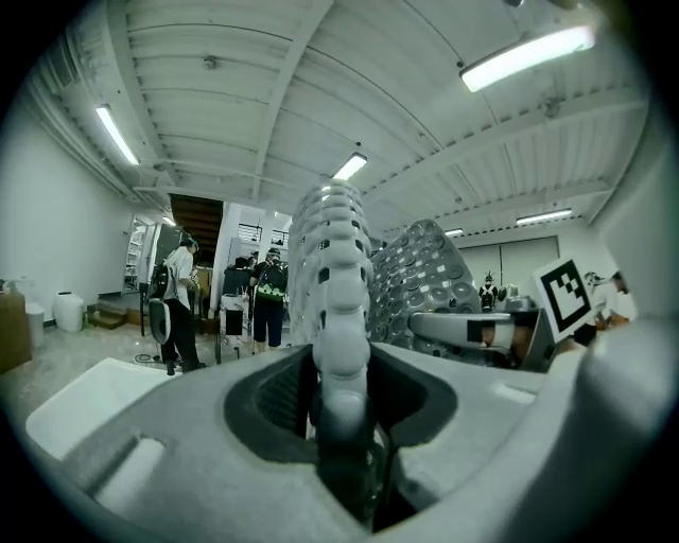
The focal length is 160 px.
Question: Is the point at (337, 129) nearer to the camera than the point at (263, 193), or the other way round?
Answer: The point at (337, 129).

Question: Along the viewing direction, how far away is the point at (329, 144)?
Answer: 5.8ft.

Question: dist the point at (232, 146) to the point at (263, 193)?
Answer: 4.4ft.

